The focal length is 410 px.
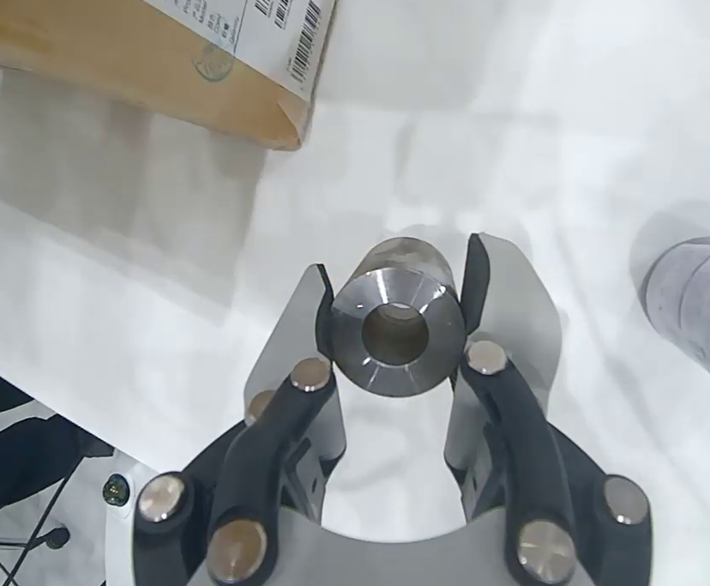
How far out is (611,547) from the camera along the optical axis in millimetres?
62

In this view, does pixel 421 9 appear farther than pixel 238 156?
No

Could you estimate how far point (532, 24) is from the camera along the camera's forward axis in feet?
0.51

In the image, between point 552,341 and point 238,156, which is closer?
point 552,341

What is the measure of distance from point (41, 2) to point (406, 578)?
13.5 centimetres

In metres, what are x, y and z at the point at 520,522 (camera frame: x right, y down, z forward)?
(0.024, 0.034, 0.063)

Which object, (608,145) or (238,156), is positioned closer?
(608,145)

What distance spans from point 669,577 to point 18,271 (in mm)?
414

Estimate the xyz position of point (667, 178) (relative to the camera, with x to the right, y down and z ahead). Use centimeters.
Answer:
(12.2, -4.3, 14.5)

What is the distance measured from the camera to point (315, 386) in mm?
77

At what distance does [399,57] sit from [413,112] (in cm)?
2.7

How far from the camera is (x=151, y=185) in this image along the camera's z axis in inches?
9.88

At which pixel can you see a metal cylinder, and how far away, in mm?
[397, 333], 100 mm

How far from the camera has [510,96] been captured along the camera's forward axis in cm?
16.4

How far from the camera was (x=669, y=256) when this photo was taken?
0.452 ft

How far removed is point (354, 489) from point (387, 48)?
218 mm

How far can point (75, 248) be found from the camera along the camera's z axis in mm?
282

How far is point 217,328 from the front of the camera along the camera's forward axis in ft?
0.81
